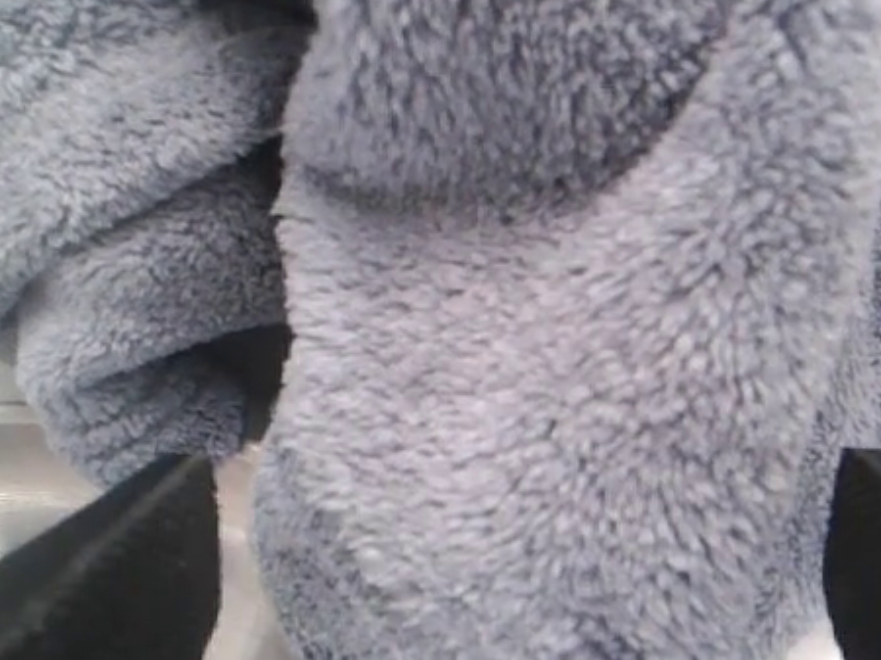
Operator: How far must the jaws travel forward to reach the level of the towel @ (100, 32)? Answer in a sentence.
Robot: The along-axis distance from the fingertips to the towel @ (100, 32) works out to 0.043 m.
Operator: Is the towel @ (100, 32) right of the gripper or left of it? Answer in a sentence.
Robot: To reach the towel @ (100, 32), the hand has to go left.
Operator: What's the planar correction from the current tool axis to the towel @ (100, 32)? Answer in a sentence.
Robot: The alignment correction needed for the towel @ (100, 32) in the gripper's own frame is 0.061 m to the left and 0.059 m up.
